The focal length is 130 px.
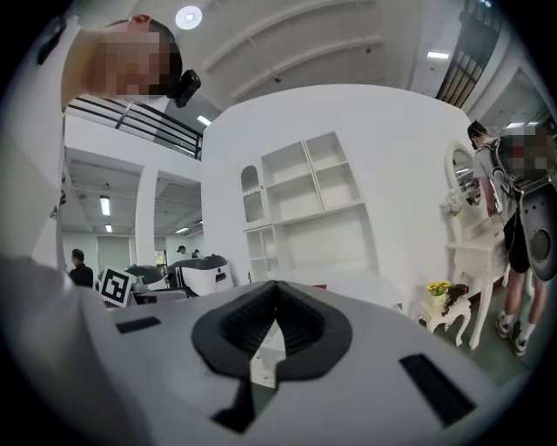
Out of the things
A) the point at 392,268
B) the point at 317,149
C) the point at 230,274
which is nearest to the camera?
the point at 392,268

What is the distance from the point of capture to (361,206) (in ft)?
2.92

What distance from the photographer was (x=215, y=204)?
182.0cm

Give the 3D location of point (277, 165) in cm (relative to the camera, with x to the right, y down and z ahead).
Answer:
(-0.7, -54.2, 128.9)

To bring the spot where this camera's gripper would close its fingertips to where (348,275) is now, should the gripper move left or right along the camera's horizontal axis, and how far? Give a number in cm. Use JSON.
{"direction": "right", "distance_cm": 54.3}

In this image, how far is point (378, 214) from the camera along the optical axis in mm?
927

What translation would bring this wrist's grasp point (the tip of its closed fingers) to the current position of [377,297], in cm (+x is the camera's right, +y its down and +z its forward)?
(48.4, 32.9, 37.8)

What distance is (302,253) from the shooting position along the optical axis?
119.4cm

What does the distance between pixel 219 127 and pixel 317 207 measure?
7.520 ft

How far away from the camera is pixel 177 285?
1.10m

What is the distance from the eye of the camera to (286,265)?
110.2 centimetres

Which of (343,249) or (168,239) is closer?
(343,249)

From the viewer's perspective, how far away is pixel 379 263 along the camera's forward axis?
2.373 ft

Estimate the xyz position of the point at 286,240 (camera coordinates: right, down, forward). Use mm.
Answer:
(85, 219, 1243)

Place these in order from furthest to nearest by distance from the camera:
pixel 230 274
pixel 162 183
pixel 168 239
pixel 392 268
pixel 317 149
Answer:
1. pixel 168 239
2. pixel 162 183
3. pixel 230 274
4. pixel 317 149
5. pixel 392 268

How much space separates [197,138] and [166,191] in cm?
129.4

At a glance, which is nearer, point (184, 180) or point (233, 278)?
point (233, 278)

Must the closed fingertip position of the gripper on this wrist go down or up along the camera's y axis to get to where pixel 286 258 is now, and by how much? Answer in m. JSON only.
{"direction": "down", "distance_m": 0.306}

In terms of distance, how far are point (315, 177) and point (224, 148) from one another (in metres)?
1.63

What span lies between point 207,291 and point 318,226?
1.24m

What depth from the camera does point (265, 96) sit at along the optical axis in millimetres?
1612

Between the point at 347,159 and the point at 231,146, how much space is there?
5.426 ft

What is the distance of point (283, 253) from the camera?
1.08 meters

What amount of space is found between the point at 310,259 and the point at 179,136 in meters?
3.25

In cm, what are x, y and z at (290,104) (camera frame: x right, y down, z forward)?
(16.0, -146.4, 138.9)

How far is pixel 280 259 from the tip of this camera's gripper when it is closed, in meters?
0.95
